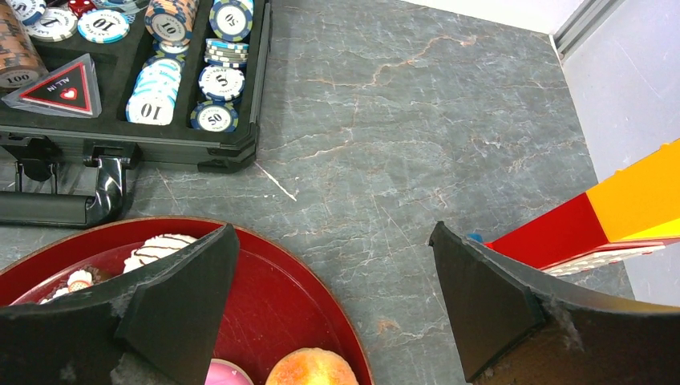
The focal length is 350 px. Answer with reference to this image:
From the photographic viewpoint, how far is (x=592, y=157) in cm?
46.8

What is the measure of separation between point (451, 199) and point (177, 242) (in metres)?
0.256

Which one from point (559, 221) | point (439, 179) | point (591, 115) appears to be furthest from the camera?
point (591, 115)

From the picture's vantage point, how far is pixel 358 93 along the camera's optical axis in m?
0.395

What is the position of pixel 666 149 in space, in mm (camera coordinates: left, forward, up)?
(-154, 161, 21)

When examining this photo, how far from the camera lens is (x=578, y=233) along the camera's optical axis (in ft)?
0.680

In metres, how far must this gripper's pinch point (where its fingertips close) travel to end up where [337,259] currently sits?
0.161

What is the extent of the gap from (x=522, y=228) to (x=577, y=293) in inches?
7.63

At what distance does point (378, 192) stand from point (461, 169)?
10.1 cm

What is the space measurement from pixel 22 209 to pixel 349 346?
26.5cm

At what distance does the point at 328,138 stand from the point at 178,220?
166 millimetres

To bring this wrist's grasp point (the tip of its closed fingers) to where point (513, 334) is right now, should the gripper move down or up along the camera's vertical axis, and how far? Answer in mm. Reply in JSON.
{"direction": "down", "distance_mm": 17}

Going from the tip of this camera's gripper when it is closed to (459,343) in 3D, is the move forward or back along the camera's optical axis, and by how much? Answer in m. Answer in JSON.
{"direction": "back", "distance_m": 0.031}

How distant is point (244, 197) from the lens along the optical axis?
31.5cm

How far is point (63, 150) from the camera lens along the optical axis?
10.72 inches

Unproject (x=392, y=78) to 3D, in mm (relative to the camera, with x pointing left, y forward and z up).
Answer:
(-65, 416, 139)

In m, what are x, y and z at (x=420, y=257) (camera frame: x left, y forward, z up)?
(-0.076, 0.320, -0.059)

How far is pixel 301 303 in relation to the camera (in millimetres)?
276

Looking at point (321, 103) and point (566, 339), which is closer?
point (566, 339)

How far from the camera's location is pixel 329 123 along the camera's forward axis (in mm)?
369

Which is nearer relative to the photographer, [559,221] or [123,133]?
[559,221]

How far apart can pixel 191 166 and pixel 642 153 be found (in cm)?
50.1

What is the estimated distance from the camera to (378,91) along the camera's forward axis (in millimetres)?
402

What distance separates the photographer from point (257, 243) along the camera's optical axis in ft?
0.906

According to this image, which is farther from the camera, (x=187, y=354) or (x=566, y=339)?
(x=187, y=354)

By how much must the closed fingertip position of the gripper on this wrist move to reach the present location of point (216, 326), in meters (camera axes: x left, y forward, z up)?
(0.042, -0.027, -0.030)

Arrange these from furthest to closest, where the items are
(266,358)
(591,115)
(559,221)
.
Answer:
(591,115), (266,358), (559,221)
